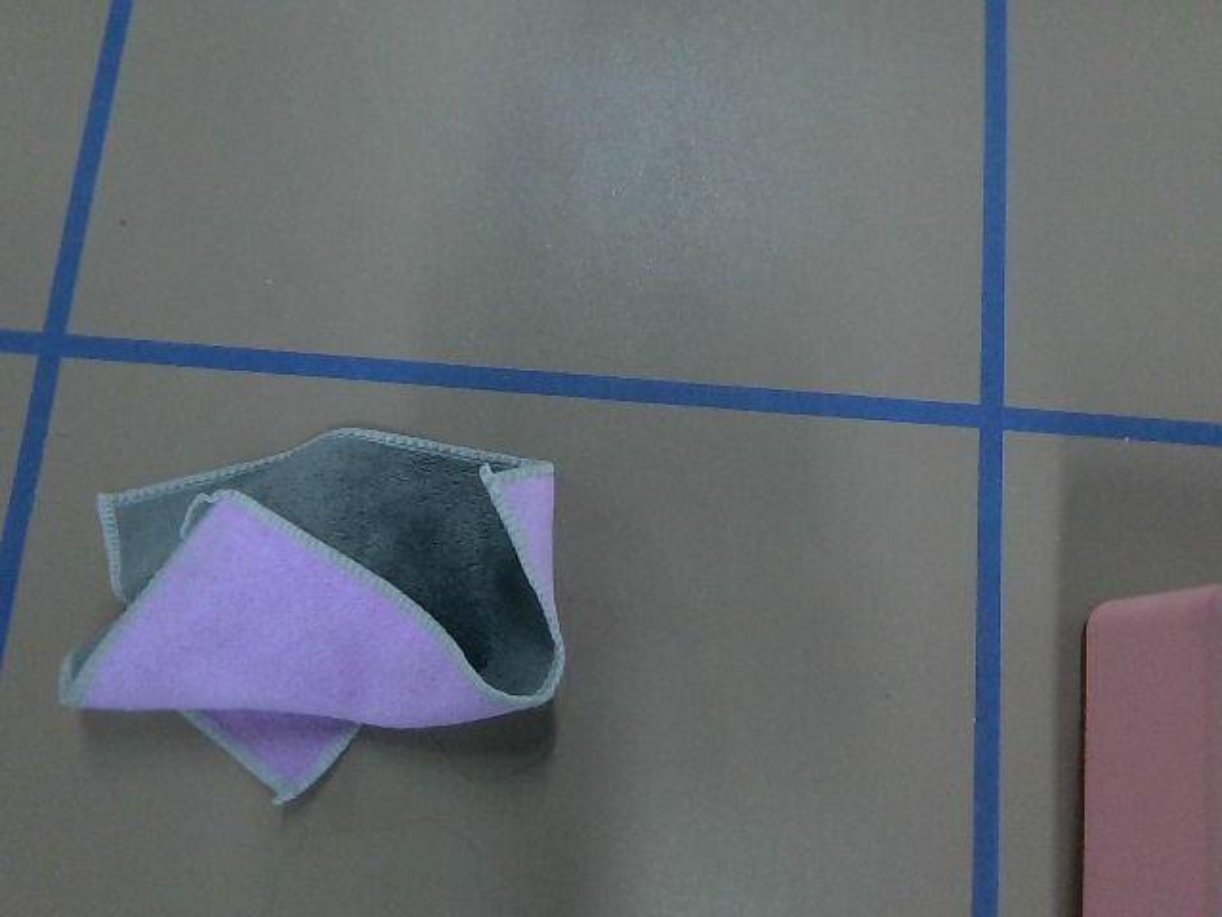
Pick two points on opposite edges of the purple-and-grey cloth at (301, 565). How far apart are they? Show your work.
Real size ≈ 11.7 cm
Endpoints: (272, 458), (350, 739)
Apparent size = sqrt((350 - 272)^2 + (739 - 458)^2) = 292 px
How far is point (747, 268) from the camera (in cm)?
38.5
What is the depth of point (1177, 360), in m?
0.379
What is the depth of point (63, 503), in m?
0.367
